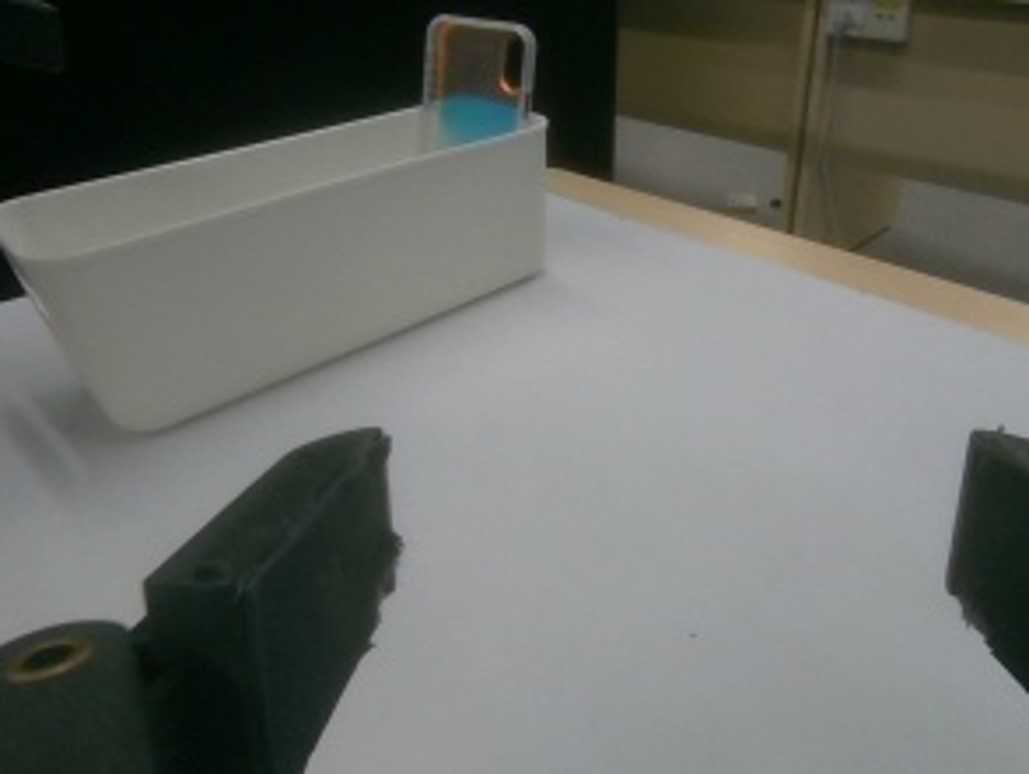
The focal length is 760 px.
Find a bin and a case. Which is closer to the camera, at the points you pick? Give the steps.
Bin: at (285, 264), depth ≈ 36.1 cm
Case: at (474, 82), depth ≈ 46.4 cm
Depths: 36.1 < 46.4
Closer to the camera: bin
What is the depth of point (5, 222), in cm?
34.0
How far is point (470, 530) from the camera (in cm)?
30.3
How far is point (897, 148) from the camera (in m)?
1.632
